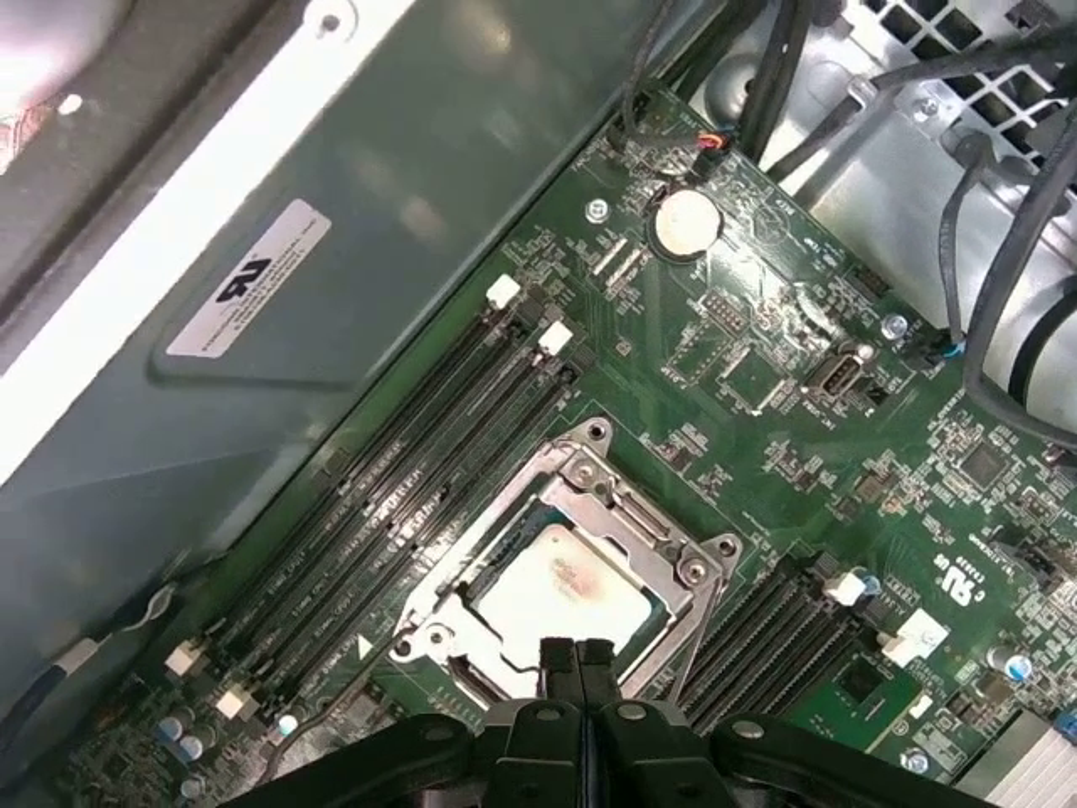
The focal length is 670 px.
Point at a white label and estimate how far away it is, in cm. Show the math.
Location: (263, 270)
Edges: (191, 355), (314, 210)
Size in the image = √((314 − 191)² + (355 − 210)²) = 190 px
Physical size ≈ 3.0 cm
Depth = focal length × physical size ÷ size in the image = 670 × 3.0 ÷ 190 = 10.6 cm
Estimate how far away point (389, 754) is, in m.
0.097
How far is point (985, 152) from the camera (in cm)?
21.8
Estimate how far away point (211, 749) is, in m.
0.218
